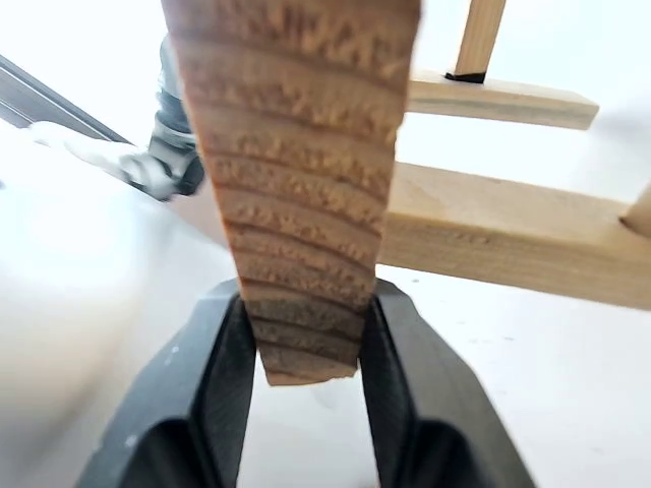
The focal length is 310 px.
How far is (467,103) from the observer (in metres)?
0.19

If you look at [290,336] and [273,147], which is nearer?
[273,147]

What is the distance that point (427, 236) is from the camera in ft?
0.29

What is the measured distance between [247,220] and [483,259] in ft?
0.23

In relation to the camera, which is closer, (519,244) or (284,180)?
(284,180)

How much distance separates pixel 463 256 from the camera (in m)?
0.09

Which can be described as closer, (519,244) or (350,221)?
(350,221)

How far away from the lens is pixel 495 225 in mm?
87

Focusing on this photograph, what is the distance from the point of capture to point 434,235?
8.7 centimetres

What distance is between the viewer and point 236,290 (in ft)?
0.26

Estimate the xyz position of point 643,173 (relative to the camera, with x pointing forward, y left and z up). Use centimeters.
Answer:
(17.7, -18.9, 5.2)

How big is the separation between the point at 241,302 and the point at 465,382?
0.05 m

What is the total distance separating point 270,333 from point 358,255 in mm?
32

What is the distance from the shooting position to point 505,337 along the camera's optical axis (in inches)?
8.32

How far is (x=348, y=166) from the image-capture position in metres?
0.06

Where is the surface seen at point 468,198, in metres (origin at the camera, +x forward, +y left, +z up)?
(0.093, -0.045, 0.019)

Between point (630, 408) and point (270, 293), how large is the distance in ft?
0.64

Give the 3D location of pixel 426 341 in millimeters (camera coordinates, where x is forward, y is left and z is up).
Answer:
(64, -23, -16)

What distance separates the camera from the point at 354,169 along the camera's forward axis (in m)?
0.06
